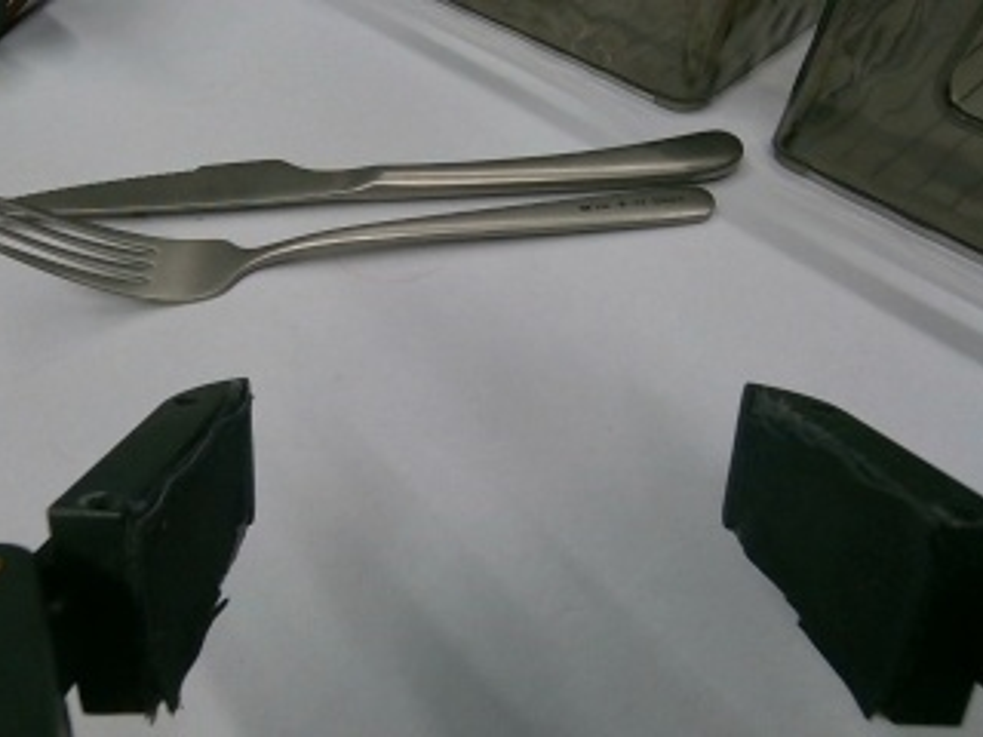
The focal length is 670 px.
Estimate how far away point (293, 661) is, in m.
0.124
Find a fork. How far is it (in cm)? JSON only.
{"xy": [158, 268], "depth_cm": 18.7}
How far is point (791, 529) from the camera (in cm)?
8.3
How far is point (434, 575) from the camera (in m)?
0.131
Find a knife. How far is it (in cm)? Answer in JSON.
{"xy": [698, 158], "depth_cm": 19.1}
